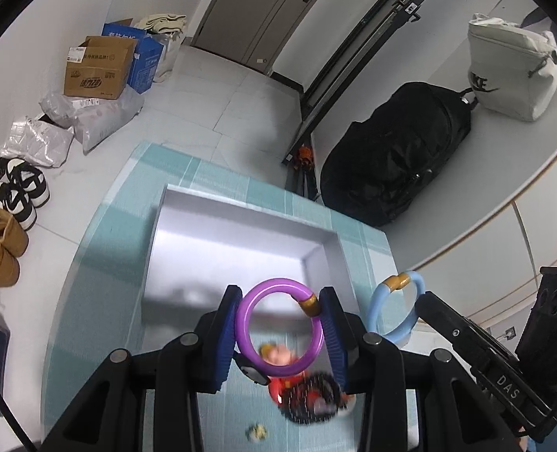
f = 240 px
The spot at pixel (x=349, y=89) is at a depth of 113.5cm.
The real-world distance between the spot at pixel (x=137, y=382) and the spot at pixel (x=119, y=157) is approximately 91.0cm.
Comparing how far the spot at pixel (x=137, y=382) and the spot at pixel (x=401, y=49) are from the camera, the farther is the spot at pixel (x=401, y=49).
The estimated depth of the spot at pixel (x=119, y=157) from the camera is 72.7cm.
In camera coordinates, the spot at pixel (x=180, y=285) has a depth of 19.8cm.
The spot at pixel (x=459, y=126) lies at a distance from the spot at pixel (x=157, y=141) of about 101.6cm.
For the spot at pixel (x=157, y=141) versus the spot at pixel (x=459, y=126), the deeper object is the spot at pixel (x=157, y=141).
